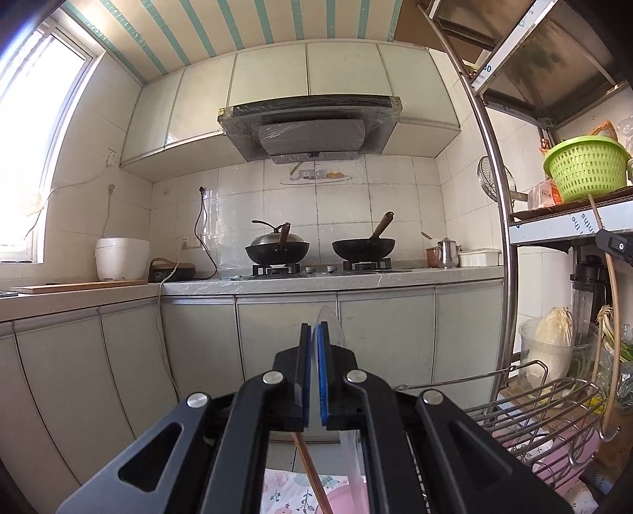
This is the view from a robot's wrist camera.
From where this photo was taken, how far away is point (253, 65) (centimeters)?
106.2 cm
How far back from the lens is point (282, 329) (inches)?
35.8 in
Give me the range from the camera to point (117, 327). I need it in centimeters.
63.8 cm
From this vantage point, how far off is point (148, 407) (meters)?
0.706 m
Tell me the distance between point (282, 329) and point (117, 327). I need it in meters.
0.641 m
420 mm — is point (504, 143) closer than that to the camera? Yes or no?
no
